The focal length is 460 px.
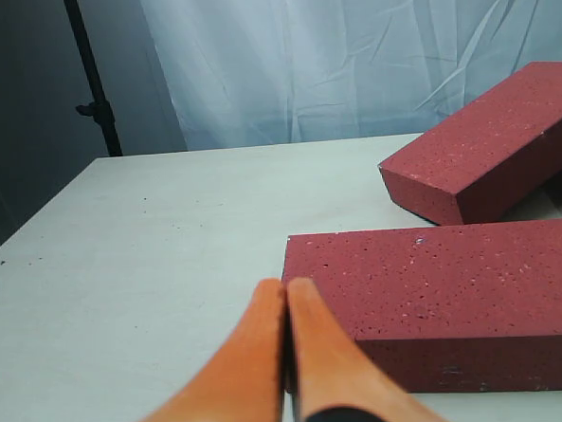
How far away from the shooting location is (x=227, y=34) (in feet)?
2.265

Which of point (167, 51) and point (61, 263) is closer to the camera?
point (61, 263)

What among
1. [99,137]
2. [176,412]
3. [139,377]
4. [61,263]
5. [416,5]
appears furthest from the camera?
[99,137]

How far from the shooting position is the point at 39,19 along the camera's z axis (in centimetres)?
75.6

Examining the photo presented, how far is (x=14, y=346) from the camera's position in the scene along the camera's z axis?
415mm

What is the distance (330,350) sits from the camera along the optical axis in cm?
8.3

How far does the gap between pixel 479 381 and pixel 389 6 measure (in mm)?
509

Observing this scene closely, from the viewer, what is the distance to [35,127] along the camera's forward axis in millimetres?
863

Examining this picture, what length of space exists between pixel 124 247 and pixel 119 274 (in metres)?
0.050

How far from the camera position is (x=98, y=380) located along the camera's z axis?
369 millimetres

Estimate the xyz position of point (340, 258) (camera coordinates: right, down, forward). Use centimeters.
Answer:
(4.7, 3.8, 37.2)

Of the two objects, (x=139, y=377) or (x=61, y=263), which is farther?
(x=61, y=263)

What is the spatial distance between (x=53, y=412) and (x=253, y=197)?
0.313 metres

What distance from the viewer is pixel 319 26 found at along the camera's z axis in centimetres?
66.3

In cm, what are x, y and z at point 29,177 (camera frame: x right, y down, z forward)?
(-49.3, -6.6, 92.3)

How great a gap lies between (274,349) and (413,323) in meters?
0.242

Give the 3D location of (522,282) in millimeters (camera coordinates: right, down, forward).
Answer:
(164, 48, 322)

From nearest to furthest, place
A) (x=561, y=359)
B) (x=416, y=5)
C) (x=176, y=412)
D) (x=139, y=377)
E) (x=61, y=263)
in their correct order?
(x=176, y=412)
(x=561, y=359)
(x=139, y=377)
(x=61, y=263)
(x=416, y=5)

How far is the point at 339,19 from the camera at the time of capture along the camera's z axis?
25.73 inches

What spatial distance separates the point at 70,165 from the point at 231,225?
1.669 feet

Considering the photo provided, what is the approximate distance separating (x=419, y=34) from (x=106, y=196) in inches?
19.27

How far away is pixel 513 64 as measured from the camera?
25.72 inches
